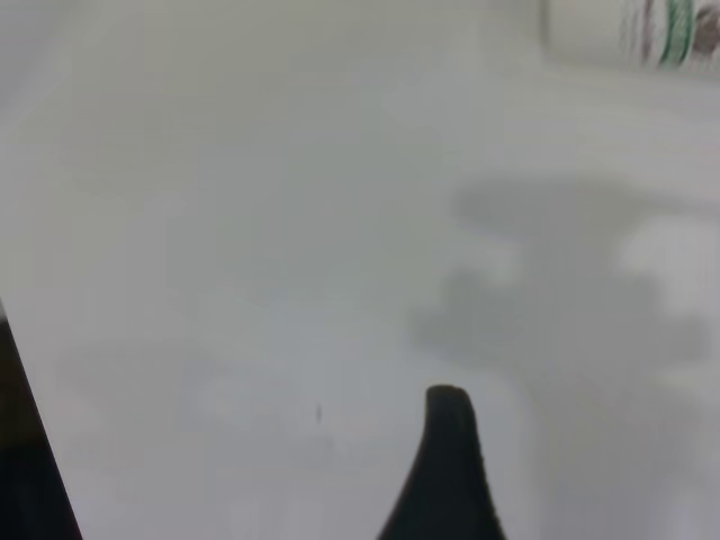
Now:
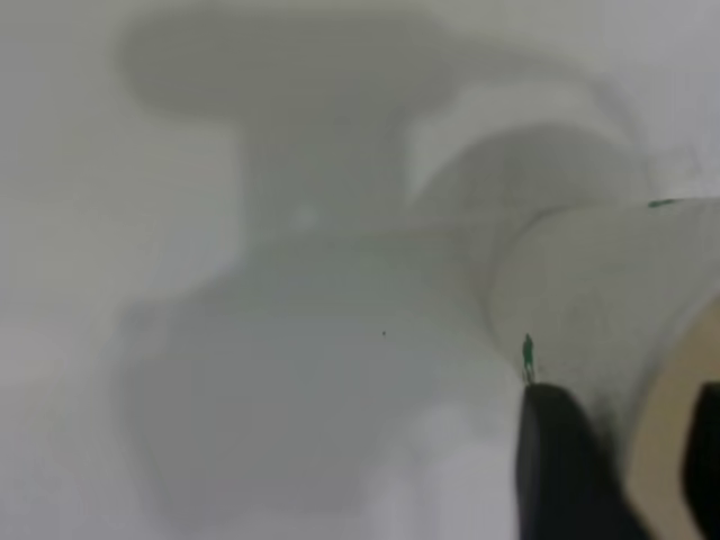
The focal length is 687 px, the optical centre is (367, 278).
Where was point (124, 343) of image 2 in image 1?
[464, 31]
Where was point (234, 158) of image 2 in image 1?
out of view
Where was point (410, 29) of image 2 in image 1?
out of view
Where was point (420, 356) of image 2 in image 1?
[642, 39]
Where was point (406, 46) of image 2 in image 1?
out of view
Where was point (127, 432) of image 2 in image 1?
[460, 85]
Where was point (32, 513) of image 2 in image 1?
[404, 132]
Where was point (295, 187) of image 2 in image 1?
out of view
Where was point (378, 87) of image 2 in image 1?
out of view
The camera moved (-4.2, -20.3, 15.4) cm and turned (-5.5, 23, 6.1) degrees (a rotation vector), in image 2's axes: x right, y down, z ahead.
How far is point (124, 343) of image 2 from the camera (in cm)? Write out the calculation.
In image 1: (464, 31)
Lens distortion: small
With the camera's turn undone = (464, 31) rotated by (5.5, -23, -6.1) degrees = (149, -51)
Parallax in y = -51 - 343 = -394 px
Pixels from centre = -51 - 278 = -329 px
Depth = (focal length * move down - pixels from centre * move ahead) / parallax = (687 * (-20.3) - (-329) * 15.4) / (-394) = (-13946.1 - (-5066.6)) / (-394) = -8879.5 / (-394) = 22.5 cm
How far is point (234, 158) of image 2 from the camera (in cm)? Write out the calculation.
In image 1: out of view, so can't triangulate
Depth by eye ~ 22.0 cm
